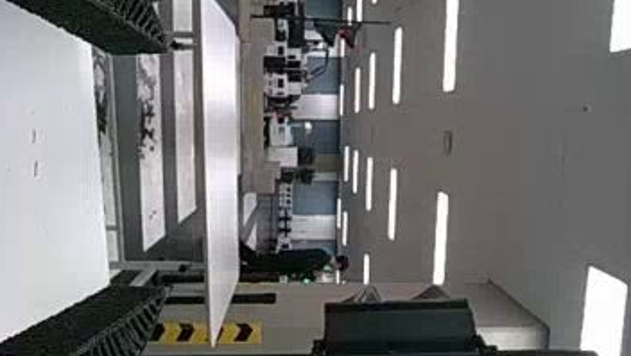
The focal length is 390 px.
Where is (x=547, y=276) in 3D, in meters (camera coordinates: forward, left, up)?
(2.608, -1.556, -0.662)

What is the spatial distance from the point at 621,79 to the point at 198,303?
2.736 m

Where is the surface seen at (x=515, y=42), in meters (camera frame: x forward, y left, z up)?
(3.020, -1.569, 1.073)

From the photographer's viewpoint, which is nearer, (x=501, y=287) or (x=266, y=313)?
(x=266, y=313)

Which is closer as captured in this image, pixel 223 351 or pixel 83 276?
pixel 83 276

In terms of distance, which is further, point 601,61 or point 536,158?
point 536,158

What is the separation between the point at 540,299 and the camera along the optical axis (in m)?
2.683

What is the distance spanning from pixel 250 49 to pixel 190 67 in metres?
3.600

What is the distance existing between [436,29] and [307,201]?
7723 mm

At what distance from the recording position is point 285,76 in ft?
31.082

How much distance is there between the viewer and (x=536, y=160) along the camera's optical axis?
2.730m

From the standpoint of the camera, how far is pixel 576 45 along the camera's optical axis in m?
2.328

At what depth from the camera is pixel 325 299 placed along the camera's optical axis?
293.5 cm

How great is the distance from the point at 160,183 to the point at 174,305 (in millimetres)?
907

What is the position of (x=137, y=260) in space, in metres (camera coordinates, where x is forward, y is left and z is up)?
(2.489, 1.144, -0.529)

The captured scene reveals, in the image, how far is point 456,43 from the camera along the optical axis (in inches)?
164.48

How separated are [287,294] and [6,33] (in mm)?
2774

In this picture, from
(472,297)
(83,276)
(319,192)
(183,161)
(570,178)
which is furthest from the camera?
(319,192)

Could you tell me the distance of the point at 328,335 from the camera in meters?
1.829

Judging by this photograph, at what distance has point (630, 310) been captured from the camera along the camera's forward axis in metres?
1.940

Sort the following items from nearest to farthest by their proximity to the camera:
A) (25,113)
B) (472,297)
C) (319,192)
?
1. (25,113)
2. (472,297)
3. (319,192)

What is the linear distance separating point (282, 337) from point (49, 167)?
2.415 meters

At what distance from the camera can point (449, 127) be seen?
438.2cm
